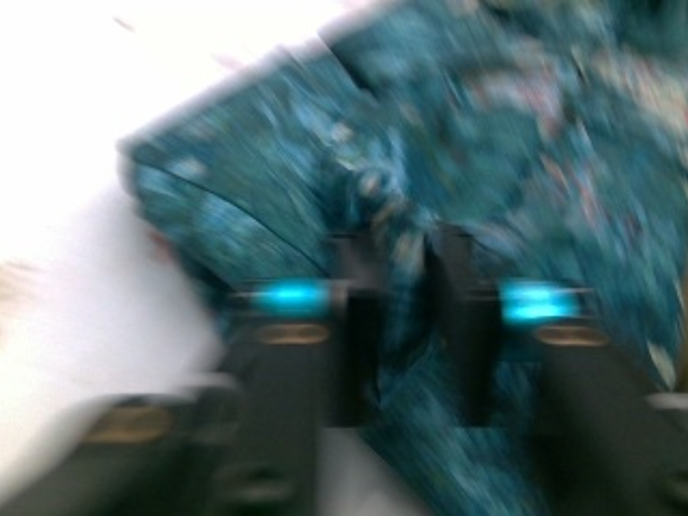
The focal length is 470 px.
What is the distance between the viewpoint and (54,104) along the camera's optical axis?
0.595 ft

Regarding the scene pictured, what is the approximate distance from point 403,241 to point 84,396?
0.088 m

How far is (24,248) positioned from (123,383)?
55mm

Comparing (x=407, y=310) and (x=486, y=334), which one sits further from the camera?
(x=407, y=310)

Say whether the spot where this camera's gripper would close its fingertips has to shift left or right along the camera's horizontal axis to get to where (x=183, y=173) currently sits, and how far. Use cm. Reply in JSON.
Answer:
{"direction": "left", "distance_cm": 5.4}

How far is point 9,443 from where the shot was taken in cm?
10.9

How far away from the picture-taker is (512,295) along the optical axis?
83 millimetres

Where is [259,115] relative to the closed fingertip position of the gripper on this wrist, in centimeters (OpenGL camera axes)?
(-4.1, 5.3, -3.6)

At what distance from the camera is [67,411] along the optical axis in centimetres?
11.5

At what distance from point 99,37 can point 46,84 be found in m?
0.043

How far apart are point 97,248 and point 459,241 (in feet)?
0.361

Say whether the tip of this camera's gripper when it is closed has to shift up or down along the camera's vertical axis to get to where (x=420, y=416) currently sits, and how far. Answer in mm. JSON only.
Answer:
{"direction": "down", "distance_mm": 31}

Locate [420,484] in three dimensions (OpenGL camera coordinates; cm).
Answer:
(1.9, -5.5, -11.3)

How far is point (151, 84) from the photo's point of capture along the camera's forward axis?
20.0 cm

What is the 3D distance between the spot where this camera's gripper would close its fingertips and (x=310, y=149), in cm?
5.7

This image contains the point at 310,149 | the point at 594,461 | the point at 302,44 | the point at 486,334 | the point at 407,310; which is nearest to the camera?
the point at 594,461

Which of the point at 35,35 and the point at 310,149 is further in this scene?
the point at 35,35

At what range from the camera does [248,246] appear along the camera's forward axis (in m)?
0.112

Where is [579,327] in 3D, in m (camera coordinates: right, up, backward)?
(0.038, -0.011, -0.073)

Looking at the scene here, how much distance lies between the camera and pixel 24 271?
13.6 cm

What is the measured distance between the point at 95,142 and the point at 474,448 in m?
0.162

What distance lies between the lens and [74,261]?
0.141 meters

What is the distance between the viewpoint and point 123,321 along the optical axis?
132 millimetres

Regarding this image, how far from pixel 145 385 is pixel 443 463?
0.078 meters

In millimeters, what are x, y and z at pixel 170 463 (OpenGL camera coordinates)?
(-20, -24, -55)

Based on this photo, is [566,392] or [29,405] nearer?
[566,392]

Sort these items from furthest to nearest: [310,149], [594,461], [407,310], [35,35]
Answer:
1. [35,35]
2. [310,149]
3. [407,310]
4. [594,461]
